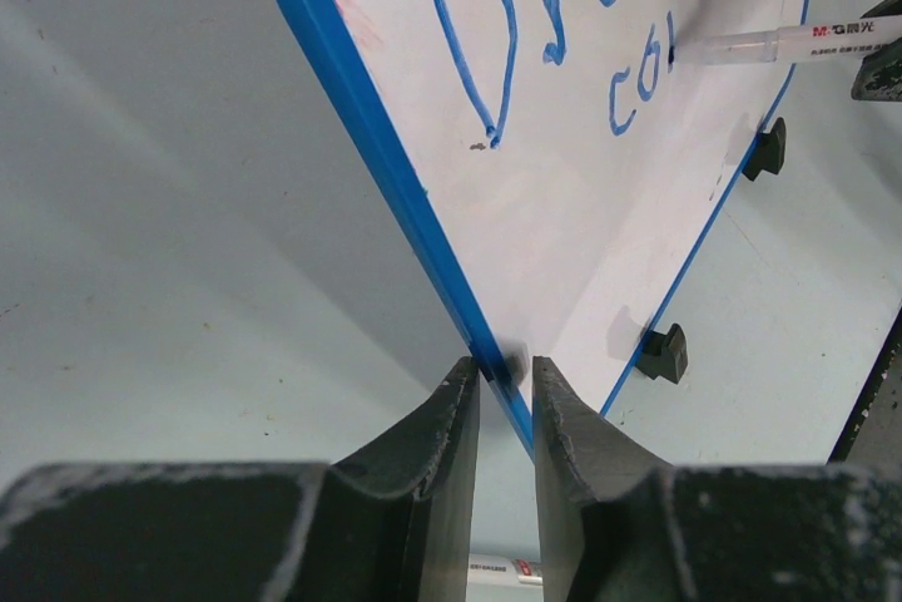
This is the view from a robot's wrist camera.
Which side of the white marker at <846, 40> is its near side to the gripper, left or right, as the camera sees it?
Left.
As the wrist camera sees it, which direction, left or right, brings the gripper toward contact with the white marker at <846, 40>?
Right.
